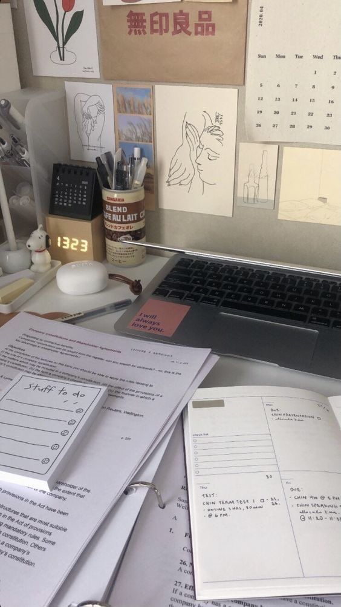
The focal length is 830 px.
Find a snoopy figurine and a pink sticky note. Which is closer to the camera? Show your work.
Snoopy figurine: pixel (39, 250), depth ≈ 99.4 cm
Pink sticky note: pixel (159, 318), depth ≈ 89.5 cm
Depths: 89.5 < 99.4
Answer: pink sticky note
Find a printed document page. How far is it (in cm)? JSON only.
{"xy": [115, 529], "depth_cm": 66.9}
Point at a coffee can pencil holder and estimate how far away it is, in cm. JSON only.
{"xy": [124, 225], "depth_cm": 100.3}
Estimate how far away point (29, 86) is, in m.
1.057
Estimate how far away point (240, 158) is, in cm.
98.6
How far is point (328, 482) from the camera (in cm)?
69.2
